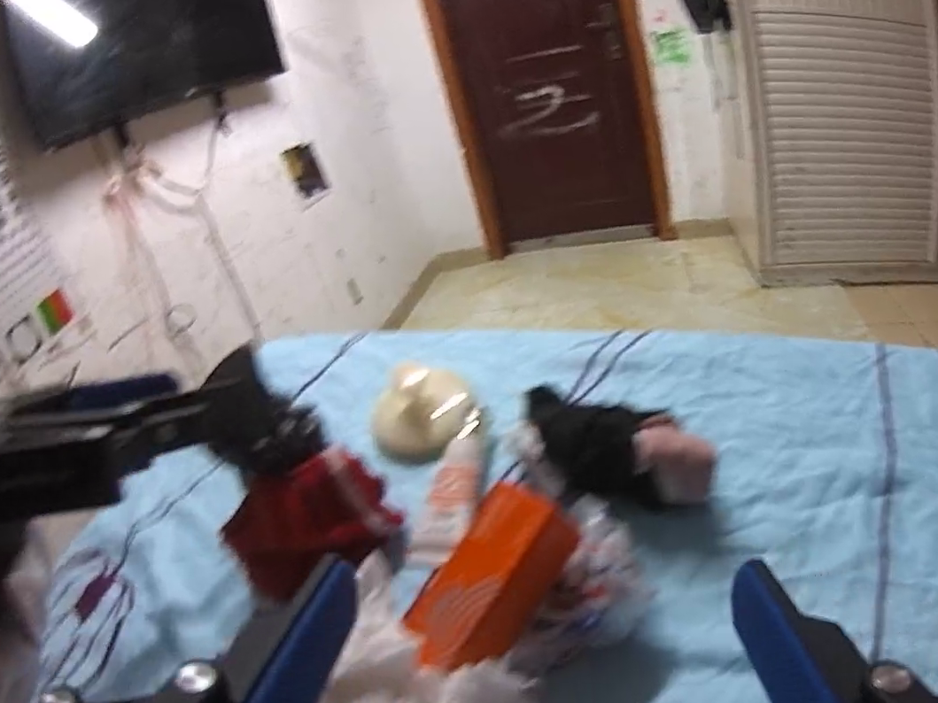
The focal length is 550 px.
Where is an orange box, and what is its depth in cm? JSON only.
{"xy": [495, 580], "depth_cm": 15.3}
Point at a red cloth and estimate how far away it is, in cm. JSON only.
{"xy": [308, 518], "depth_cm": 20.9}
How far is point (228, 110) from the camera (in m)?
1.172
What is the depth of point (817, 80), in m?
1.363
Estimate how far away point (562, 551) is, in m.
0.165
